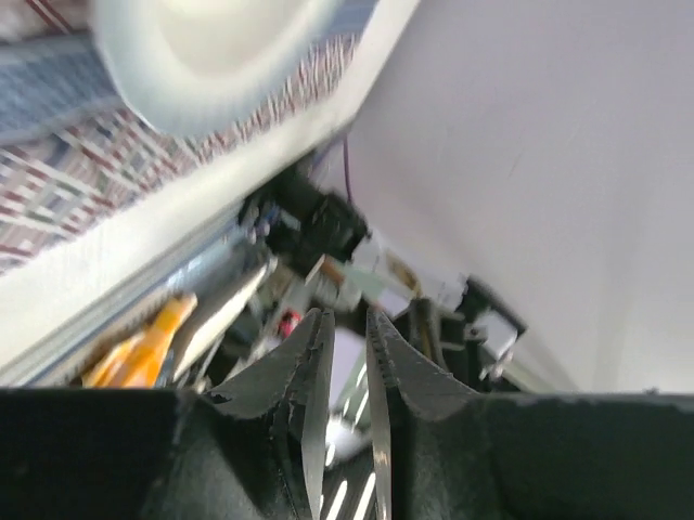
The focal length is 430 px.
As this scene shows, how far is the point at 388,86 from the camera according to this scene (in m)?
0.808

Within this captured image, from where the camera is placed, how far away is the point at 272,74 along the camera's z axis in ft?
0.890

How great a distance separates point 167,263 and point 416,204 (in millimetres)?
600

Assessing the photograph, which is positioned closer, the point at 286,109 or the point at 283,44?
the point at 283,44

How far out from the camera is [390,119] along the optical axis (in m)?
0.845

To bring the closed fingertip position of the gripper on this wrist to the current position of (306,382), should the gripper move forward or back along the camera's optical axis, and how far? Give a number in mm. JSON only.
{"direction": "back", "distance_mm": 67}

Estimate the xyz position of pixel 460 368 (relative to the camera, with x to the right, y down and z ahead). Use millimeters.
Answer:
(81, 75, 305)

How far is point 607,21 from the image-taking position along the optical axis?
0.641m

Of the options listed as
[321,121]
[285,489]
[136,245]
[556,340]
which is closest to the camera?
[285,489]

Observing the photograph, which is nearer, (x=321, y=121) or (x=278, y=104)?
(x=278, y=104)

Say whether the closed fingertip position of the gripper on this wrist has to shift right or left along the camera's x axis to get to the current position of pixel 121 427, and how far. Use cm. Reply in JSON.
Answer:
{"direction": "left", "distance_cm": 1.7}

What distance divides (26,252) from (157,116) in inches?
4.64

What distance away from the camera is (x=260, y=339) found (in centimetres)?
332.9

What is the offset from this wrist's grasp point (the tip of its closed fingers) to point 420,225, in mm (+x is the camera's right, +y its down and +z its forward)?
(161, -104, 798)

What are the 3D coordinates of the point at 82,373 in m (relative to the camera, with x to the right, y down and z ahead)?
(-0.272, 0.112, 0.432)

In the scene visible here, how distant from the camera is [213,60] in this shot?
22.4 centimetres

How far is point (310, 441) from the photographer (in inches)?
3.11

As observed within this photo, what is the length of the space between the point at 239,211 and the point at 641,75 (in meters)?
0.653

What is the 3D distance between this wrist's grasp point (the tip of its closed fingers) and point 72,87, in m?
0.160

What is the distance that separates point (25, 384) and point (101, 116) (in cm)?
25.1

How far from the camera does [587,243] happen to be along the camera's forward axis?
0.822 metres

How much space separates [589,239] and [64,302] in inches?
33.46

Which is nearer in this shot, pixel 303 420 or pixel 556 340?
pixel 303 420

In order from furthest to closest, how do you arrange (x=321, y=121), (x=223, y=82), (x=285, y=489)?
(x=321, y=121), (x=223, y=82), (x=285, y=489)

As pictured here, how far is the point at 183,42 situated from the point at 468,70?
2.164ft

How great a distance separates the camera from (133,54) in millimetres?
153

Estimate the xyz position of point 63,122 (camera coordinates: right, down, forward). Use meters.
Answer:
(-0.132, -0.066, 0.195)
